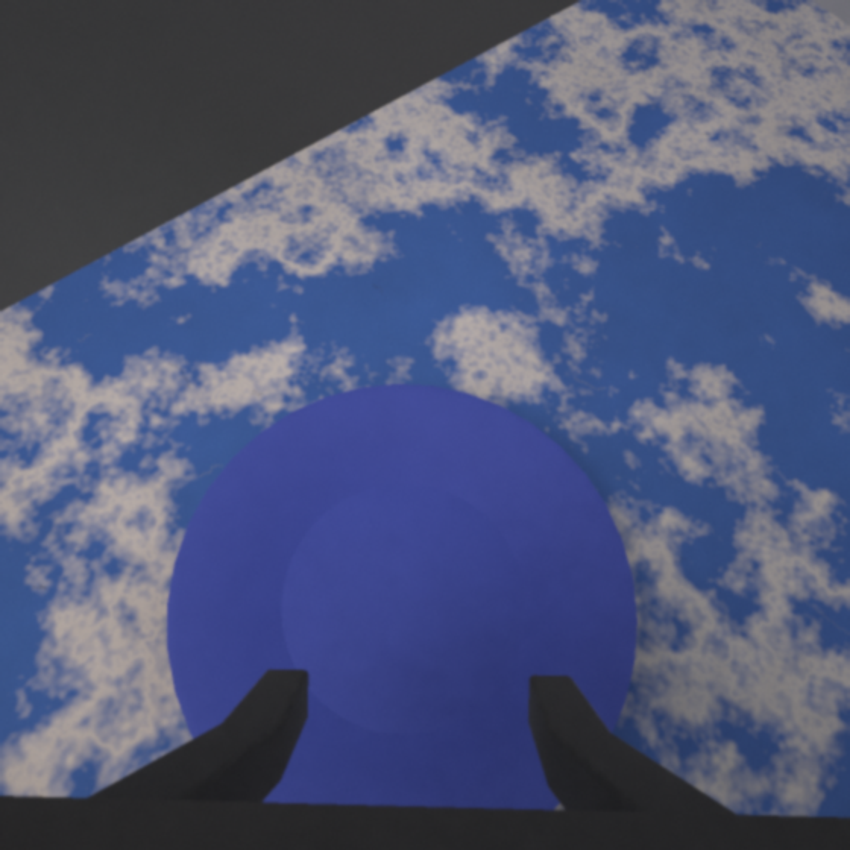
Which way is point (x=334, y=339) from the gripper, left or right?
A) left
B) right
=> A
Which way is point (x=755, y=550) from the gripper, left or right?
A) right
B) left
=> A
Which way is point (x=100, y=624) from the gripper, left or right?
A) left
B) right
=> A
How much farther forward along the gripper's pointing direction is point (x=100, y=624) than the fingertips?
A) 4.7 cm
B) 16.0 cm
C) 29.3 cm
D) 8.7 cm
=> D
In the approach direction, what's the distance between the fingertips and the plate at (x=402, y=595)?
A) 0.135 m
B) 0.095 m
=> B
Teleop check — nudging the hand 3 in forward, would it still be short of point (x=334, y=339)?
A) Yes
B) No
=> A
